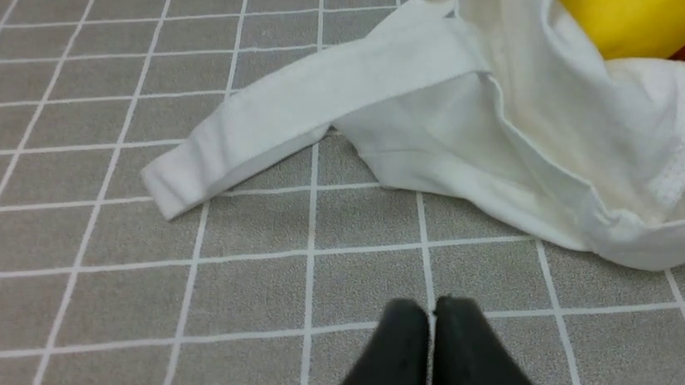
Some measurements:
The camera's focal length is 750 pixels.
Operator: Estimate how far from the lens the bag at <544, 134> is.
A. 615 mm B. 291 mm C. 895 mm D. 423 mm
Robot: B.
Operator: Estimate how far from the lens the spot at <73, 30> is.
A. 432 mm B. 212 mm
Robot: A.
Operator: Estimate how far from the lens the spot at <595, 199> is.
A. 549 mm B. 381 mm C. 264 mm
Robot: C.
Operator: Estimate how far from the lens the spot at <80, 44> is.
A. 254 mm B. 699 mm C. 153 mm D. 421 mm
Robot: D.
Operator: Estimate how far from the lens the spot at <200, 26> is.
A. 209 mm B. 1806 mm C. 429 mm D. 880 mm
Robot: C.
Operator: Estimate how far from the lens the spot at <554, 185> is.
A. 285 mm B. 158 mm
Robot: A.
